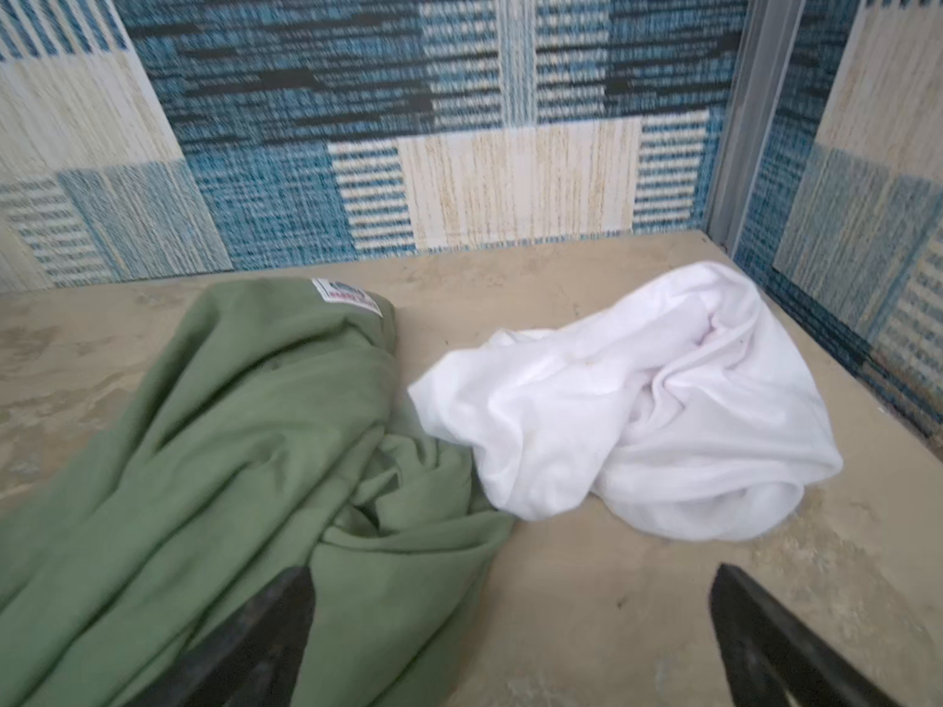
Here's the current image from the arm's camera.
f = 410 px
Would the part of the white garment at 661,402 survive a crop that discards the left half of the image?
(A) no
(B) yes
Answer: (B)
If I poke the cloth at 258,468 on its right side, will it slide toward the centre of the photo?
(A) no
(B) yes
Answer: (A)
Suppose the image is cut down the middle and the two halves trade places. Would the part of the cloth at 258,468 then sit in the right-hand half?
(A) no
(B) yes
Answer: (B)
